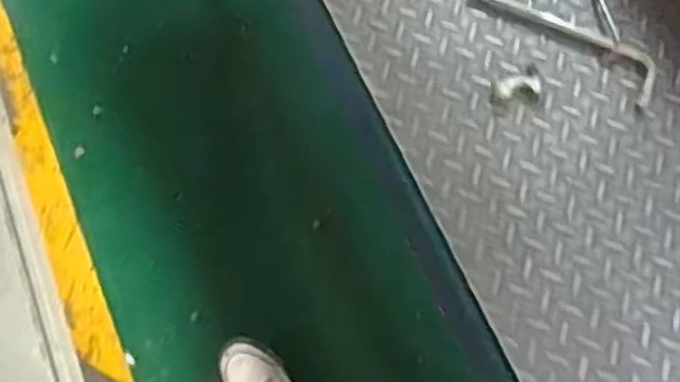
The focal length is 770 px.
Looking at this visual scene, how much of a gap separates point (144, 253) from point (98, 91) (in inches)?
15.06

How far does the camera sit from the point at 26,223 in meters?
1.536

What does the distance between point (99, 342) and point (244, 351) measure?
0.339 metres

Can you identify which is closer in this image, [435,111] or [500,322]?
[500,322]

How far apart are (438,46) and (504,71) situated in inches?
3.33

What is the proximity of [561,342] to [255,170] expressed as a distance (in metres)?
0.914

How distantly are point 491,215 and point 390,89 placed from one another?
0.191m

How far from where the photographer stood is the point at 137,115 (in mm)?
1680

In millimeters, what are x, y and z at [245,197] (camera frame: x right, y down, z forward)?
(-189, 13, 1582)

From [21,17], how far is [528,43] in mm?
1305

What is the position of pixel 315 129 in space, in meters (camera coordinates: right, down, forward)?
(-0.047, -0.125, 1.561)

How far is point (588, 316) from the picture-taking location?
0.803 metres

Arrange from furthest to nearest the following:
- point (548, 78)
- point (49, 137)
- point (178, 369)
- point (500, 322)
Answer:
point (49, 137)
point (178, 369)
point (548, 78)
point (500, 322)

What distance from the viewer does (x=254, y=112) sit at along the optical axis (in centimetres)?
161.0

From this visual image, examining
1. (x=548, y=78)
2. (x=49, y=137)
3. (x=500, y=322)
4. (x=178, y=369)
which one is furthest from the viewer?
(x=49, y=137)

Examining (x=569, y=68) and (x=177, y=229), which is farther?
(x=177, y=229)

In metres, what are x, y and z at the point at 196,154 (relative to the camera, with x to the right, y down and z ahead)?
(-0.298, -0.077, 1.644)

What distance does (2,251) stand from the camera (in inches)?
58.72

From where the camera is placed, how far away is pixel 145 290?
1552 millimetres

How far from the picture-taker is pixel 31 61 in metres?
1.738

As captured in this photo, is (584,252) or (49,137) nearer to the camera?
(584,252)

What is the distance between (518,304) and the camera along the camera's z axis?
0.812 metres

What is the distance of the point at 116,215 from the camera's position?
1.626 meters
